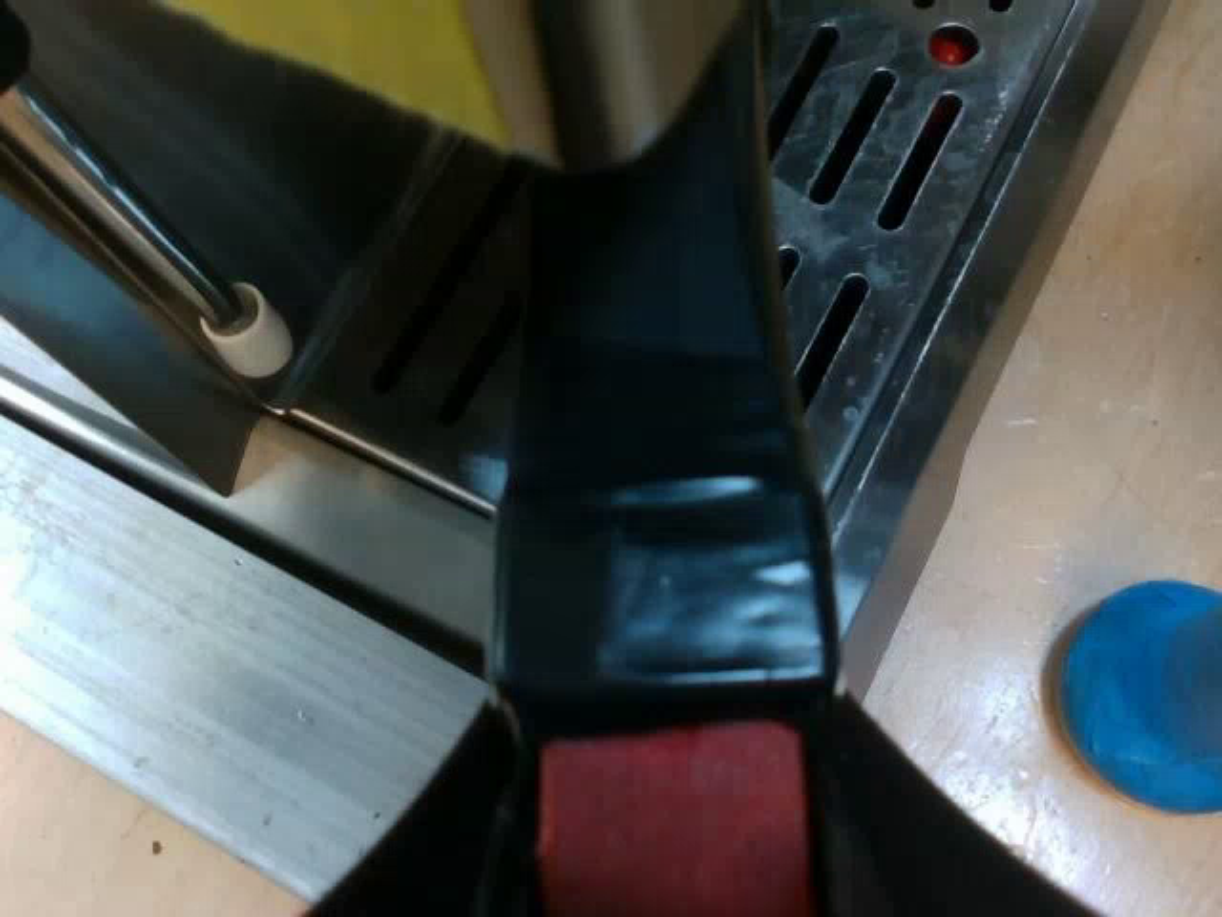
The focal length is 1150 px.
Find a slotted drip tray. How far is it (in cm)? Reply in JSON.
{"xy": [900, 172], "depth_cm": 25.0}
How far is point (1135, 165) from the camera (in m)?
0.310
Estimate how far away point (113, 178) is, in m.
0.172
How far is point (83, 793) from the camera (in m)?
0.276
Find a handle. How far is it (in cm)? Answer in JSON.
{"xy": [657, 442], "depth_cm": 9.1}
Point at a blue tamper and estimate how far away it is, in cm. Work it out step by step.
Position in the image: (1144, 696)
Endpoints: (1138, 585), (1138, 799)
Apparent span = 799 - 585 = 214 px
Physical span ~ 4.7 cm
Depth = focal length * physical span / apparent span = 1150 * 4.7 / 214 = 25.3 cm
